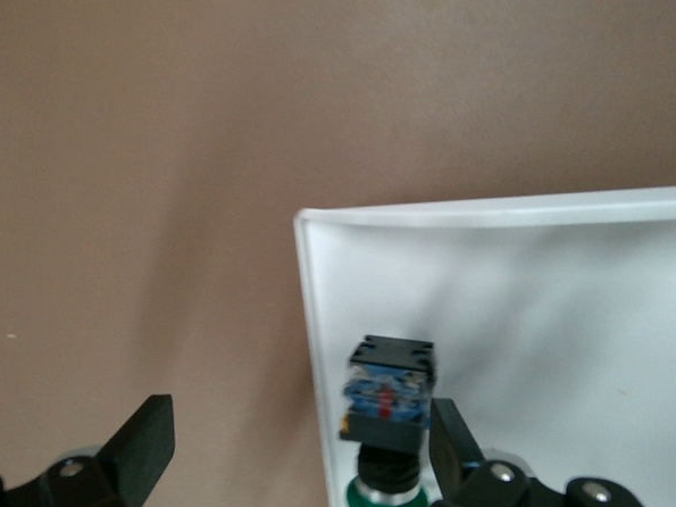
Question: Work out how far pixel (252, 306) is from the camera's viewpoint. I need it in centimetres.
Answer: 30.5 cm.

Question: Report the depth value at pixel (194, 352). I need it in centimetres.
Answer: Around 32.9 cm.

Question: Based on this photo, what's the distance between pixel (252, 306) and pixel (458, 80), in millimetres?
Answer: About 193 mm apart.

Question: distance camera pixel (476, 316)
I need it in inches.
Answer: Roughly 8.9 in from the viewpoint.

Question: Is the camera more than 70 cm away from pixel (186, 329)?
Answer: No

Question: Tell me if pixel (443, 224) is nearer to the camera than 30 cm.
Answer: Yes

